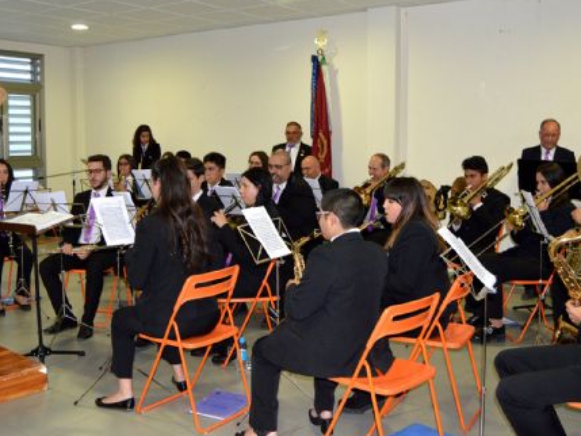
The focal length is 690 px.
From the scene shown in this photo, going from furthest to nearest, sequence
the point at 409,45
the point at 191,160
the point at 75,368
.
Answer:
the point at 409,45
the point at 191,160
the point at 75,368

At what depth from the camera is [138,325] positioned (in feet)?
11.6

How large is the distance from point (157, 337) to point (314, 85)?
5.24m

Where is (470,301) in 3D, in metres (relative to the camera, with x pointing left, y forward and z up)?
(-1.49, 5.79, -0.69)

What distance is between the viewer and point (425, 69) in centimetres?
771

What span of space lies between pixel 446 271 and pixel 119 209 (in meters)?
1.84

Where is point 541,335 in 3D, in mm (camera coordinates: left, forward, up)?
(-1854, 5228, -866)

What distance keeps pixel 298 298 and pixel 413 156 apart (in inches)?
208

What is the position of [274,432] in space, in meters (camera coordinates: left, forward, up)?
(0.08, 3.21, -0.99)

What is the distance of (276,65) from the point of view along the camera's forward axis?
8680 mm

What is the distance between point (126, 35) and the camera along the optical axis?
9.55 metres

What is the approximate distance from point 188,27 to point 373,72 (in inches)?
106

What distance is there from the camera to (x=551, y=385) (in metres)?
2.66

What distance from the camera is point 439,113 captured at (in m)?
7.69

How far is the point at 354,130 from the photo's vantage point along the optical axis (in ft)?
26.7

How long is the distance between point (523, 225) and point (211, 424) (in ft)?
8.90

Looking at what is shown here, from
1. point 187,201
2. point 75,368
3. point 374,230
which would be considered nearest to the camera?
point 187,201

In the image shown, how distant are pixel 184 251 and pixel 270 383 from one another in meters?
0.85

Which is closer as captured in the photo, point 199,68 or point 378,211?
point 378,211

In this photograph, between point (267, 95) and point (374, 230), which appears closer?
point (374, 230)

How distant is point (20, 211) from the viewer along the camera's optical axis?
548cm

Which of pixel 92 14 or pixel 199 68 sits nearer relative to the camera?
pixel 92 14

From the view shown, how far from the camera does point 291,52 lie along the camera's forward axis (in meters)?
8.52
